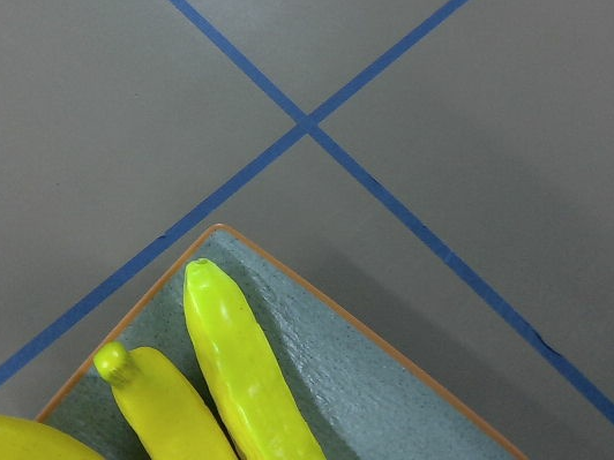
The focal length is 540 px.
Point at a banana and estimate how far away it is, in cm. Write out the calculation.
Pixel: (257, 408)
Opposite edges: (208, 385), (273, 353)
Apparent span = √((273 - 208)² + (385 - 353)²) = 72 px
True span ≈ 3.5 cm
Depth = focal length × true span / apparent span = 540 × 3.5 / 72 = 26.2 cm
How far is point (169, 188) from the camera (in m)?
0.381
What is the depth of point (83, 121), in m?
0.399
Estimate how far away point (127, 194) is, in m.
0.379
